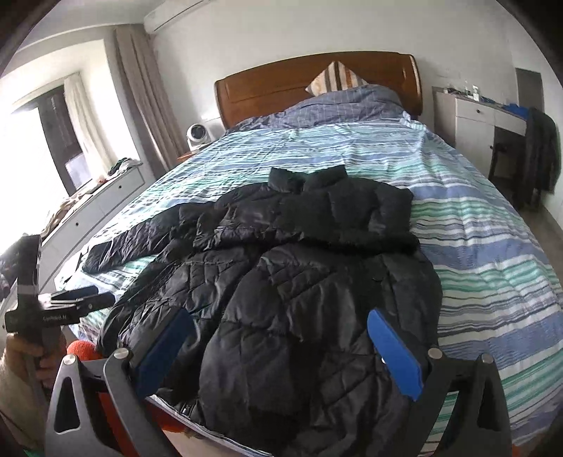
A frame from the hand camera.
From where the picture was taken, the wooden headboard at pixel 281,81 is about 1.46 meters away.
From the jacket at pixel 281,281 to the white dresser at pixel 105,196 it is 2.18 meters.
The range from the camera to the small fan at pixel 197,135 is 1.97 meters.
The estimated depth of pixel 396,103 from the camera is 1.17 meters.
